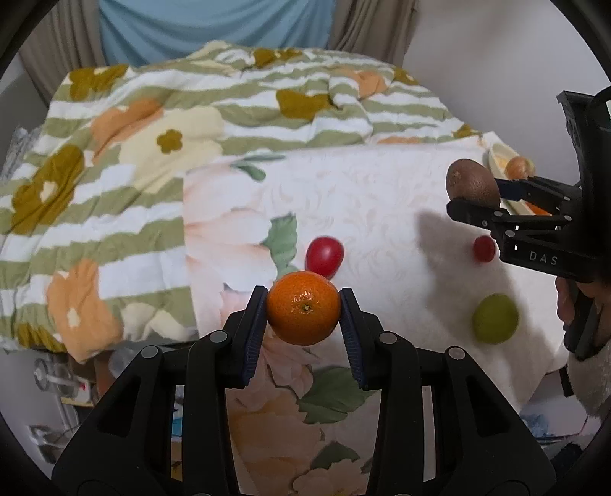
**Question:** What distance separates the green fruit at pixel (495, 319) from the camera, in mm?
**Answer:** 152 millimeters

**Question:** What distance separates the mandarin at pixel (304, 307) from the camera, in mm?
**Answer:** 99 millimeters

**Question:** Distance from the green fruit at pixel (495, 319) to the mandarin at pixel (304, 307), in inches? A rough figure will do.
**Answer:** 7 inches

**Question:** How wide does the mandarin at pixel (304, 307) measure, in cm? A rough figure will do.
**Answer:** 3 centimeters

